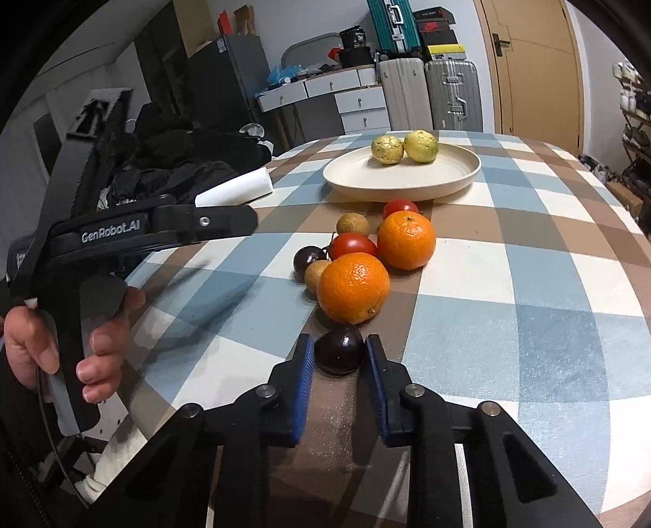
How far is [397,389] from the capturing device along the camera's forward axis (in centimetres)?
7.7

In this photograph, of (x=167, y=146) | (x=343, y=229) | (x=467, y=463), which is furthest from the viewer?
(x=167, y=146)

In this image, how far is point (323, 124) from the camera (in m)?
2.12

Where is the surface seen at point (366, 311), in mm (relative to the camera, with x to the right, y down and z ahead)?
(21, 25, 130)

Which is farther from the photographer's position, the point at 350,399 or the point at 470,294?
the point at 470,294

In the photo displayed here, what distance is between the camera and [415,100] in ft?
4.38

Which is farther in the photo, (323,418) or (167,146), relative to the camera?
(167,146)

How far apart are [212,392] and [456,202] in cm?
26.5

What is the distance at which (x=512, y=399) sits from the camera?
0.08 meters

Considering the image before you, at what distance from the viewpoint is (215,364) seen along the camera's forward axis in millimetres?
149

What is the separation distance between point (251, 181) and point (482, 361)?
35.5 centimetres

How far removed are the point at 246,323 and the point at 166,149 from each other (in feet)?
2.42

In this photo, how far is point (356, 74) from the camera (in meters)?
1.37

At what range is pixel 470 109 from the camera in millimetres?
1208

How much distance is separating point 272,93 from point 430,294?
2040mm

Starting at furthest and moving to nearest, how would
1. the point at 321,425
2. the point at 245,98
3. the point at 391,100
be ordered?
the point at 245,98, the point at 391,100, the point at 321,425

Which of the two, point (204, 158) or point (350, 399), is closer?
point (350, 399)

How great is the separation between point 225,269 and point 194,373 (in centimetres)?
11.3

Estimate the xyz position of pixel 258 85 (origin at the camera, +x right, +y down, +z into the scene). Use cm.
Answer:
(-60.5, -157.6, 176.8)

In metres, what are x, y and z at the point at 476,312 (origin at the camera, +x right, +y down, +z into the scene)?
(0.088, 0.027, 0.128)

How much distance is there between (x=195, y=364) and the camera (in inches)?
6.00

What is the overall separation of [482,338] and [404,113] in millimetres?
1743

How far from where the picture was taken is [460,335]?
0.12 m
